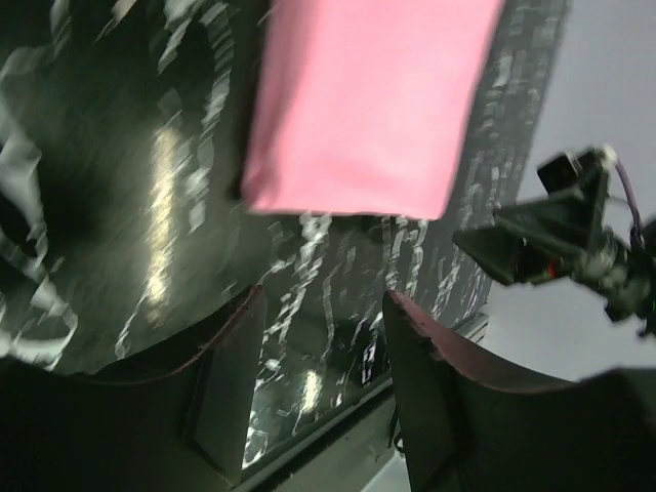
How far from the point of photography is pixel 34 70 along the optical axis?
12.3 centimetres

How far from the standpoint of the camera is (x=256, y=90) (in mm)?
193

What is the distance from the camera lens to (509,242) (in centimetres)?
40.7

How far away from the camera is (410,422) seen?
109 mm

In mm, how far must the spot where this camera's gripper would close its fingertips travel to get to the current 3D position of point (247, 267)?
86

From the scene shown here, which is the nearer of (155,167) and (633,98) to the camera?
(155,167)

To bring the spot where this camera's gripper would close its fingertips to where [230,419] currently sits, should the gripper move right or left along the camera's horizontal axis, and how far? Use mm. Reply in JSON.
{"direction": "left", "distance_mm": 23}

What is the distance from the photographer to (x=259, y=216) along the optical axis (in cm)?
21.9

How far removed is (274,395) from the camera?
0.28 metres

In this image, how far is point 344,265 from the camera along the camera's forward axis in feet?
1.00

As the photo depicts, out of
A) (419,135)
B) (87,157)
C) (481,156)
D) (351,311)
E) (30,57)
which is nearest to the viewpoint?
(30,57)

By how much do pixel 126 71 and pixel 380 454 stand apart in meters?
0.49

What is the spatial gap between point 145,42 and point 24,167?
0.06 meters

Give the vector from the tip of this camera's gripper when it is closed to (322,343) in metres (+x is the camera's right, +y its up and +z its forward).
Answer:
(-0.004, -0.054, 0.161)

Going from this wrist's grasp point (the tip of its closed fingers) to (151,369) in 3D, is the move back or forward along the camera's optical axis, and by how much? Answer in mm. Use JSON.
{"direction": "back", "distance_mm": 75}

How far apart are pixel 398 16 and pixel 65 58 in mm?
186

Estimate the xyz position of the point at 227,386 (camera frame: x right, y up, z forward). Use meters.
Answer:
(-0.025, -0.033, 0.097)

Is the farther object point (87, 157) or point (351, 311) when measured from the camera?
point (351, 311)

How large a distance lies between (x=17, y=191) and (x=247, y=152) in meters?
0.10

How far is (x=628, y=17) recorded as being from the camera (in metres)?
0.63

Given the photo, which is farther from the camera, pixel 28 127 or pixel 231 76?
pixel 231 76

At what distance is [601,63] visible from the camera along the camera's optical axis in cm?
65.3

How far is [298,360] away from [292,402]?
0.04 metres

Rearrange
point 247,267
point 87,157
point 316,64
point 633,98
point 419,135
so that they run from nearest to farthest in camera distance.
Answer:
point 87,157 < point 316,64 < point 247,267 < point 419,135 < point 633,98

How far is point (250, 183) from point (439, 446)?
0.500 feet

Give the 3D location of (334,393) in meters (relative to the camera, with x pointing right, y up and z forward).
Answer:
(0.004, -0.127, 0.353)

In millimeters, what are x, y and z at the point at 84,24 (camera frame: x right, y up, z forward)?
(-81, 74, 130)
